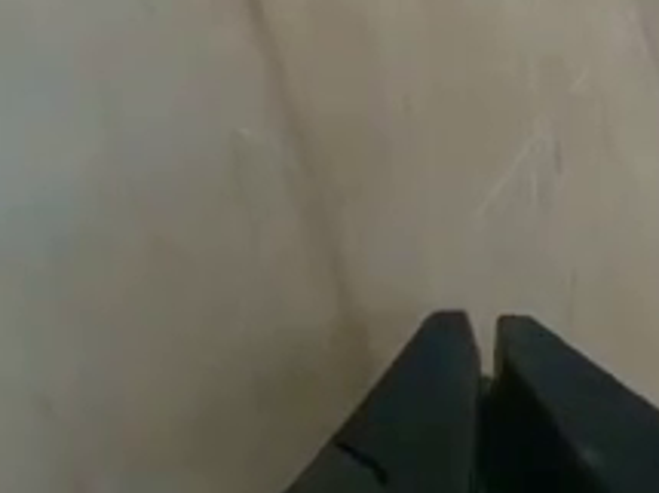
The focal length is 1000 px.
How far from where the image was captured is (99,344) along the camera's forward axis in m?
0.119

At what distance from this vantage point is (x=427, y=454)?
0.074m

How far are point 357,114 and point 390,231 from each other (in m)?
0.015

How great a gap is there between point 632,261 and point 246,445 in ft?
0.173

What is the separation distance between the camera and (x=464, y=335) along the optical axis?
100 millimetres

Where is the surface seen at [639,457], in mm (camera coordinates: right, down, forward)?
(22, 15, 71)

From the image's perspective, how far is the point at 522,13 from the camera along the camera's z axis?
0.400 ft

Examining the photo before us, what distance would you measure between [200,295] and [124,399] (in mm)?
15

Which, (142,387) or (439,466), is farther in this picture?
(142,387)

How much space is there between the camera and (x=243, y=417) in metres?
0.120

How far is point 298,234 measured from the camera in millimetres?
120

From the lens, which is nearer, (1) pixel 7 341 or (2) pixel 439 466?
(2) pixel 439 466

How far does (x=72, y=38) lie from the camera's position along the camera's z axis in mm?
117

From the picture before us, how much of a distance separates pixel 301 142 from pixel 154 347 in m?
0.030

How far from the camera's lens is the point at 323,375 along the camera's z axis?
0.395 feet

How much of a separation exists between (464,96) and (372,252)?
22 mm

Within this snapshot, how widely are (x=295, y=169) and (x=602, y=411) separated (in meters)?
0.053

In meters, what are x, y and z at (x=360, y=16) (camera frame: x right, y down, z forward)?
(0.004, -0.028, 0.120)

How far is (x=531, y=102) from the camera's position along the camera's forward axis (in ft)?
0.401

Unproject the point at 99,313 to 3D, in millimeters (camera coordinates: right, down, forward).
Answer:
(-26, 8, 119)
